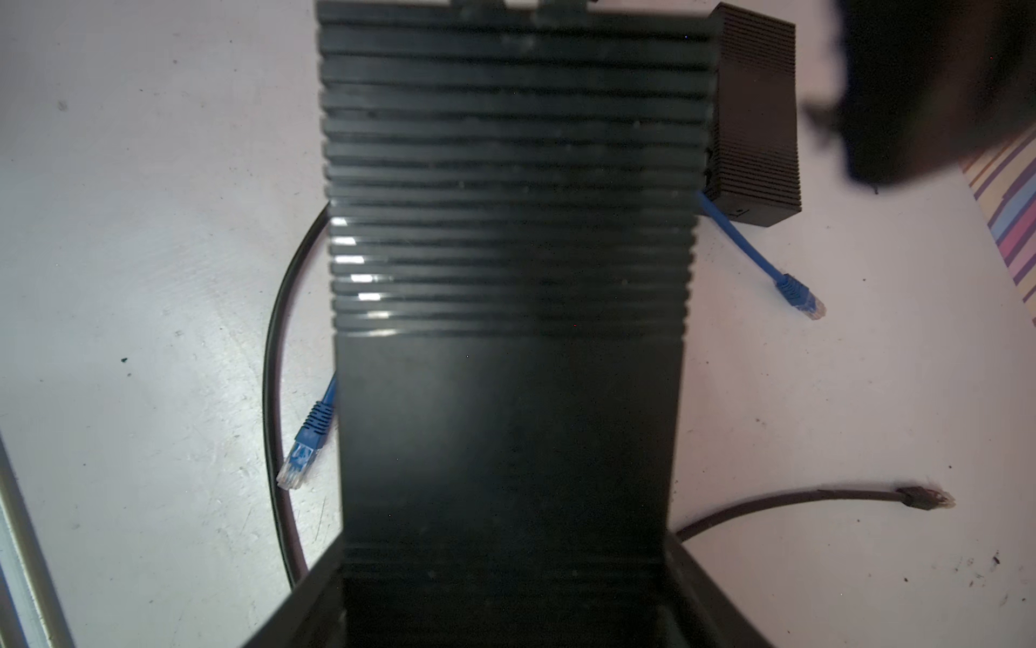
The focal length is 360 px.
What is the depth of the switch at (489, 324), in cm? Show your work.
Physical span ≈ 6.3 cm
Edges: (333, 324), (685, 324)
Apparent span = 685 - 333 = 352 px
Depth = focal length × physical span / apparent span = 360 × 6.3 / 352 = 6.4 cm
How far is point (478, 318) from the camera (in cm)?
6.5
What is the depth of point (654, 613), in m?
0.07
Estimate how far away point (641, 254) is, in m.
0.06
